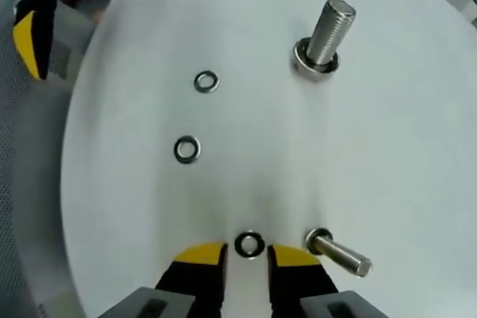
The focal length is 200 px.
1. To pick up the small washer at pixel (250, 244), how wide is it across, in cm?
2.0 centimeters, roughly.
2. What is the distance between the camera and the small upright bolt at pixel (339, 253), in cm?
About 8.4 centimeters.
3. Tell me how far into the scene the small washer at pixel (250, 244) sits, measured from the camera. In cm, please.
12.3 centimeters from the camera.
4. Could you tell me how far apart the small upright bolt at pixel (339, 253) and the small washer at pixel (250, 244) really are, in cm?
About 5.9 centimeters apart.
